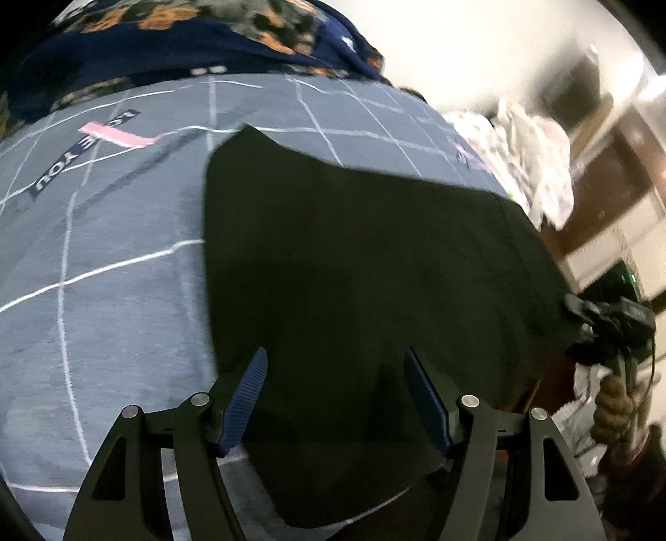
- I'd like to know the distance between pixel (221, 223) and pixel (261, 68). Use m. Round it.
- around 0.31 meters
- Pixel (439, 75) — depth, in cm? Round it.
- around 59 centimeters
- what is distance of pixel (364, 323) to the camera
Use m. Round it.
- around 0.15 meters
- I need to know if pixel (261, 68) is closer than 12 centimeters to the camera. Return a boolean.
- false
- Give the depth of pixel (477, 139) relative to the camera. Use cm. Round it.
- around 71 centimeters
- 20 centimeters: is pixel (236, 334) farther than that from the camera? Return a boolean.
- false
